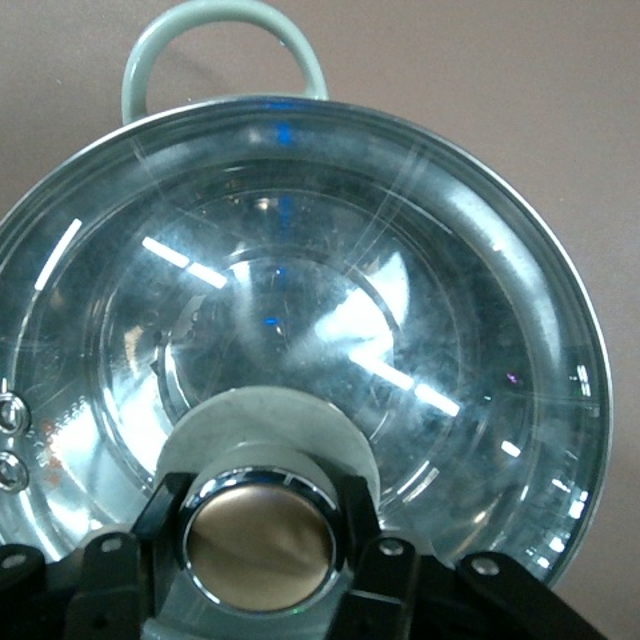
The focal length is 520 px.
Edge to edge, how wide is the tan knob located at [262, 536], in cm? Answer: 3.9 cm
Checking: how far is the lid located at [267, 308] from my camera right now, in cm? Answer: 22.1 cm
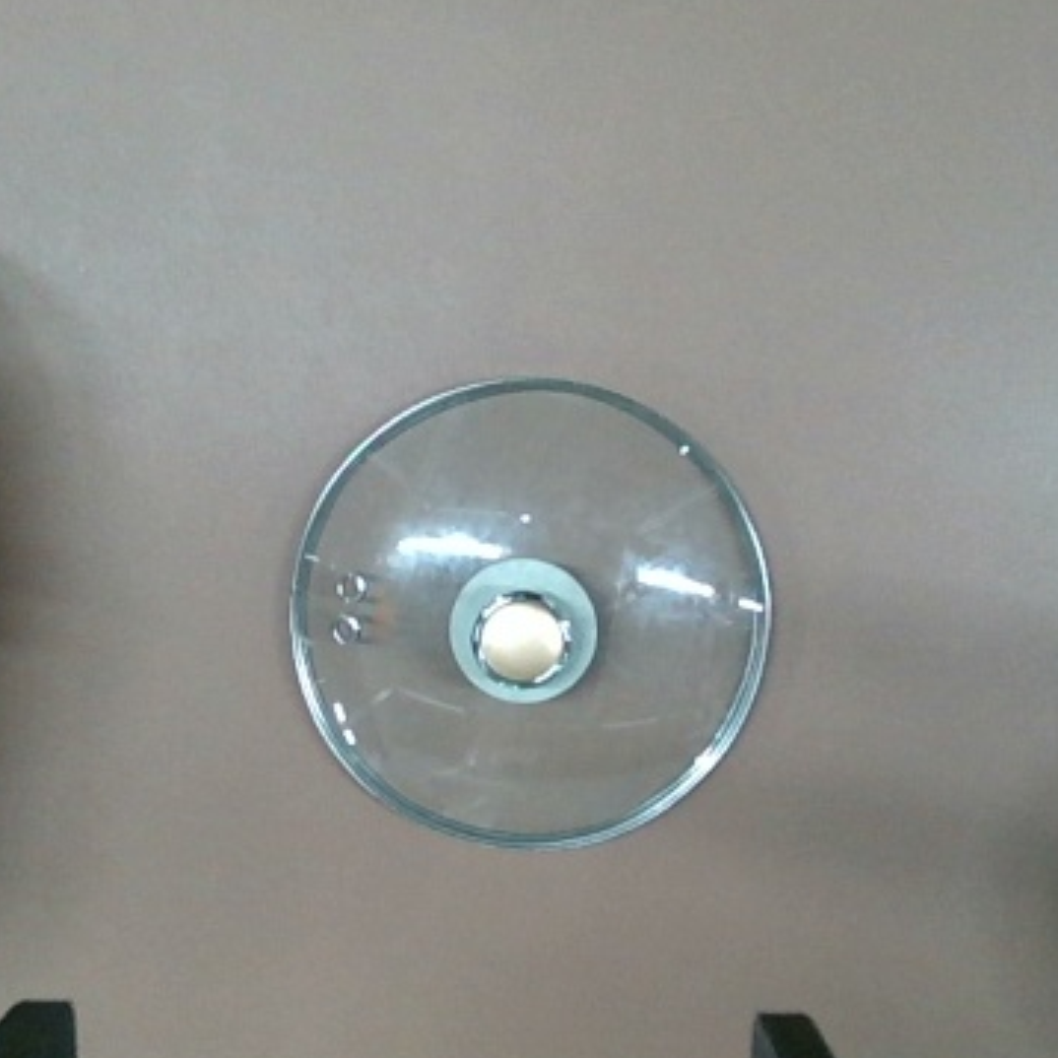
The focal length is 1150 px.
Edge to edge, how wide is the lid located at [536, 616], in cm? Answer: 24.0 cm
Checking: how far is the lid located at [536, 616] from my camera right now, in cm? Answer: 52.9 cm
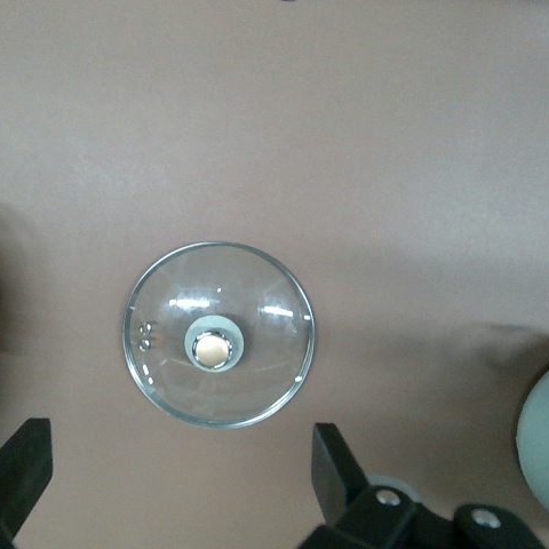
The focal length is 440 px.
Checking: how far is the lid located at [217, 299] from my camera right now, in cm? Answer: 55.5 cm
